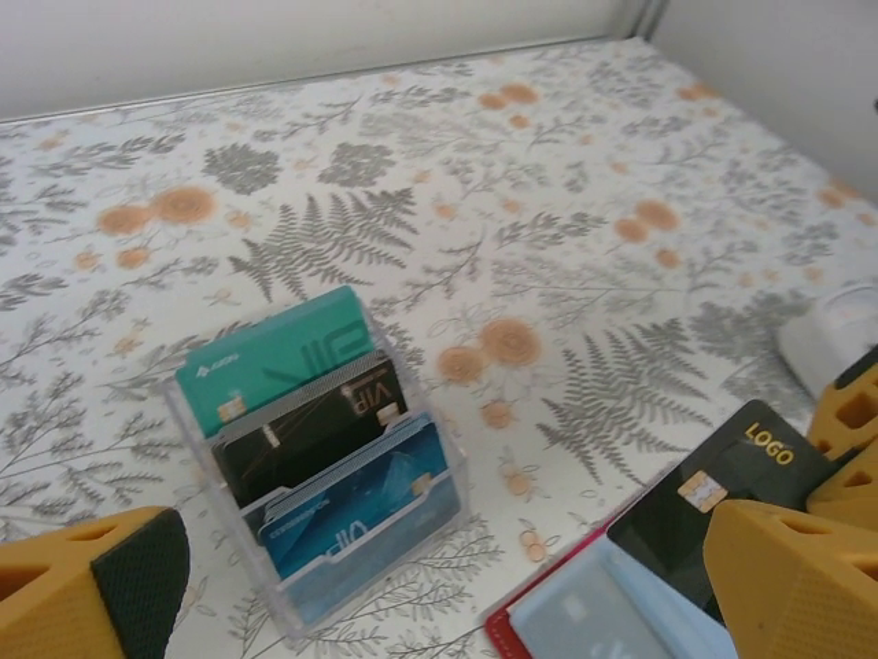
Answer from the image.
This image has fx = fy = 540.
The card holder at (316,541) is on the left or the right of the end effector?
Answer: left
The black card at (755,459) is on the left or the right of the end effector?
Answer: right
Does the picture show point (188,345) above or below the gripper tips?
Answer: above
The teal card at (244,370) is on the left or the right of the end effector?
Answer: left
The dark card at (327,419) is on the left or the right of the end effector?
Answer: left
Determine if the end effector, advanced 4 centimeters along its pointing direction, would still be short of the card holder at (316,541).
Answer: yes
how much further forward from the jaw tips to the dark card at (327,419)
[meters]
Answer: roughly 0.136 meters
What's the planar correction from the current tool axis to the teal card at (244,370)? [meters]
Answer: left 0.089 meters, down 0.050 meters
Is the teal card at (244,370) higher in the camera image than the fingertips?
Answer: yes
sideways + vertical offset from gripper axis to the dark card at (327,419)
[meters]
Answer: left 0.052 meters, down 0.072 meters
